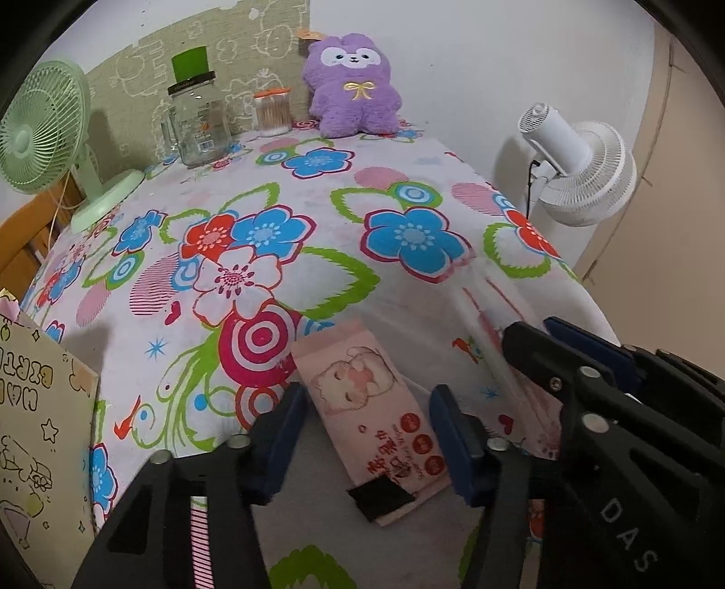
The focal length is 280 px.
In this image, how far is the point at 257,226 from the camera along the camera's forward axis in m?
0.205

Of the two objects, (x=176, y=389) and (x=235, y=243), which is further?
(x=235, y=243)

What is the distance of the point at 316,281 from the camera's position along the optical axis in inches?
6.59

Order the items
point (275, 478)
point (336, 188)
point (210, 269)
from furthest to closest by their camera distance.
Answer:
point (336, 188)
point (210, 269)
point (275, 478)

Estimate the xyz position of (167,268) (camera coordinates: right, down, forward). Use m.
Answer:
(-0.158, -0.038, 0.180)

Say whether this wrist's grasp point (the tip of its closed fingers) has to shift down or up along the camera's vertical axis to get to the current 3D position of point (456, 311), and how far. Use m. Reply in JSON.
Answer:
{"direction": "up", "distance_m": 0.038}

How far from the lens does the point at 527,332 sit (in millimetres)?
97

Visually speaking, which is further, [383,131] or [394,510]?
[383,131]

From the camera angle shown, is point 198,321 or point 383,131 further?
point 383,131

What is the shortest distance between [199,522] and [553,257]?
0.292 meters

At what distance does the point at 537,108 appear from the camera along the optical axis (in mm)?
357

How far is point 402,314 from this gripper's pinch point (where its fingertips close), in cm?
4.7

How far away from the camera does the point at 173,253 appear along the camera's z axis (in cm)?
19.2

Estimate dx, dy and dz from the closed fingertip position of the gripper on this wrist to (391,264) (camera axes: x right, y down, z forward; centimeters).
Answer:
(1.7, -6.8, 4.6)

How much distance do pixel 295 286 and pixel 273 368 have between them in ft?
0.179

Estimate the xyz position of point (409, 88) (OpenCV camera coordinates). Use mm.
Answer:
(87, -446, 404)

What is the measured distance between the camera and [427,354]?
13.9 cm

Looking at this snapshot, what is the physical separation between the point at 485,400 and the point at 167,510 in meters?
0.135

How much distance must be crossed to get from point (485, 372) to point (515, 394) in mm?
20

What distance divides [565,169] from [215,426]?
0.679 m

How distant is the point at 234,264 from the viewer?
180mm

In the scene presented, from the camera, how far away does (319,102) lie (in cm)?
31.0

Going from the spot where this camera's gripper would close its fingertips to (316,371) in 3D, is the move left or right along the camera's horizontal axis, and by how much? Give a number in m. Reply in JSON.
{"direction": "left", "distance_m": 0.022}

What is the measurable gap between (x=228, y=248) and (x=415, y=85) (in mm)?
495

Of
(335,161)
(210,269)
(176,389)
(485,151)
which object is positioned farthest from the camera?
(485,151)

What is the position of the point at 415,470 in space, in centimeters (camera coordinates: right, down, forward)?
(2.1, 6.3, 10.2)

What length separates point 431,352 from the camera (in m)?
0.139
